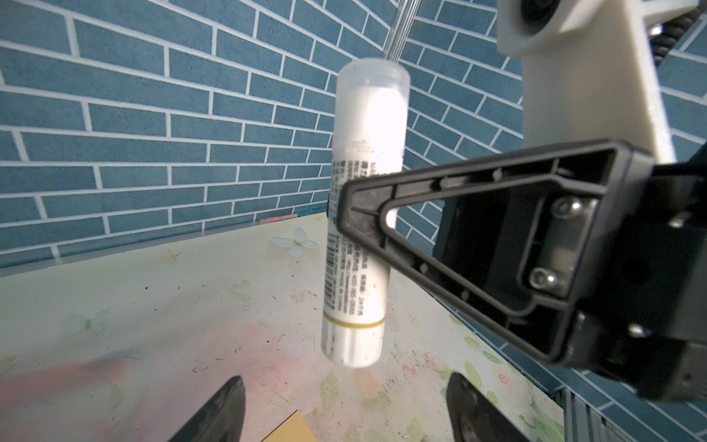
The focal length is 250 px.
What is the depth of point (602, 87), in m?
0.084
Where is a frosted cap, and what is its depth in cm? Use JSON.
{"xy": [379, 72], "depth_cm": 8.2}
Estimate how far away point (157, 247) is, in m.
0.450
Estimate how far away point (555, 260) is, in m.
0.074
